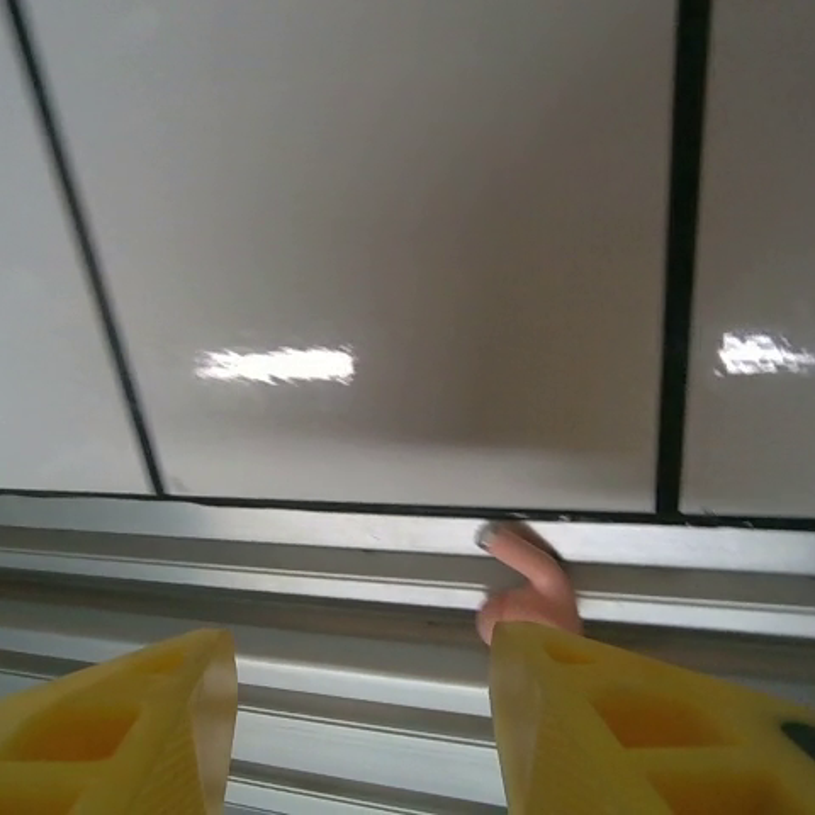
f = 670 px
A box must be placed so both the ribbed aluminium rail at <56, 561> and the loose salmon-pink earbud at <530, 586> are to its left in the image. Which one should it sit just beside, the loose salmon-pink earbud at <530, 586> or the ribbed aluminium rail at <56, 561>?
the loose salmon-pink earbud
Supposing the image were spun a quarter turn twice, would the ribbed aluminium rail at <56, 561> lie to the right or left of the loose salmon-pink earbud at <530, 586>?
right
